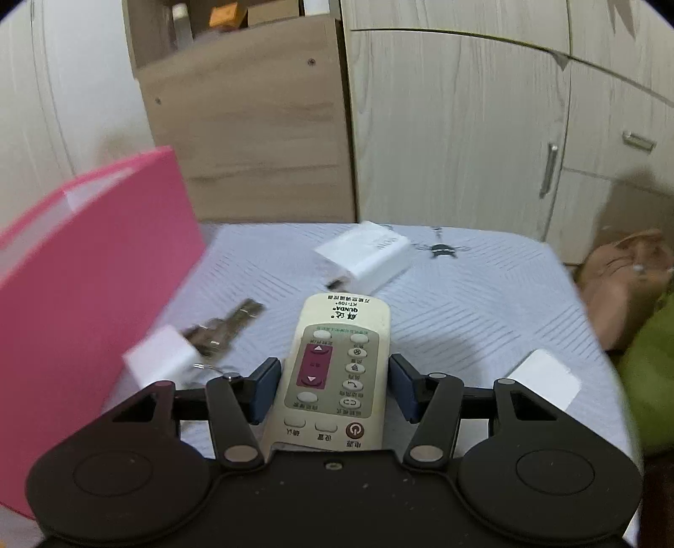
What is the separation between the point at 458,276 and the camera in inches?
8.91

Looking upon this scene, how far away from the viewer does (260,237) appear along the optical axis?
11.89 inches

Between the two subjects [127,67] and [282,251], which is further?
[127,67]

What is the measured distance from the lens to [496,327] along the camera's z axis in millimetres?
185

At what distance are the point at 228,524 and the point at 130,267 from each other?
0.684 ft

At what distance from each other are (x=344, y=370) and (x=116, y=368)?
16.8 cm

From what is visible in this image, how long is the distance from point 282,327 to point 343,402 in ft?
0.34

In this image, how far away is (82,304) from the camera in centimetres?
14.9

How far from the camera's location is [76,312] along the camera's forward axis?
143 mm

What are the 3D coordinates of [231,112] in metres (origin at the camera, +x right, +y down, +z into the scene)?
(-0.200, -0.355, 0.524)

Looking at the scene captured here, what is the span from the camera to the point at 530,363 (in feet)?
0.51

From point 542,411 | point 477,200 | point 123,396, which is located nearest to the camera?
point 542,411

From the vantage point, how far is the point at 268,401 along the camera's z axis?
0.11 m

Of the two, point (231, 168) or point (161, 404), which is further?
point (231, 168)

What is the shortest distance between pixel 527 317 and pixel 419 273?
0.291 ft

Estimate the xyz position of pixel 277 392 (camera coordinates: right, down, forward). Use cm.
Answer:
(-2.1, 3.8, 11.6)

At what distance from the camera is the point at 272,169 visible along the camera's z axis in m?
0.60

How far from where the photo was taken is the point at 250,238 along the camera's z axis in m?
0.30

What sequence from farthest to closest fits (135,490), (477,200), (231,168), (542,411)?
(231,168) → (477,200) → (542,411) → (135,490)

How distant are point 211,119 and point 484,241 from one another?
22.35 inches

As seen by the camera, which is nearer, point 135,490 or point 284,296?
point 135,490

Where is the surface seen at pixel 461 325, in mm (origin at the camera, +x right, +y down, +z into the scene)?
(82, 21, 190)

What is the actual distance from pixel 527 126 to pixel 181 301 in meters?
0.57
